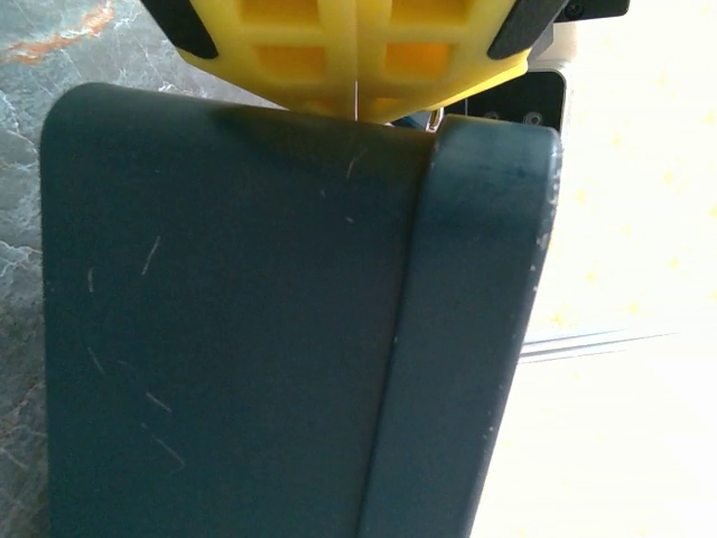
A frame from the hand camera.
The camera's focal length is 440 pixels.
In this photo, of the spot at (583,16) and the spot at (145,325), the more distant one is the spot at (583,16).
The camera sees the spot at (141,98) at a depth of 69 mm.
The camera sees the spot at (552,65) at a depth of 172 mm.
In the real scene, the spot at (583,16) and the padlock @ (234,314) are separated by 162 mm, point to point.
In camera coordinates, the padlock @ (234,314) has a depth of 65 mm.
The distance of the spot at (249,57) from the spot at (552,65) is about 152 mm.
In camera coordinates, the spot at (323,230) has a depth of 60 mm.
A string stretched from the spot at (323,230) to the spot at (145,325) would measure 33 mm.
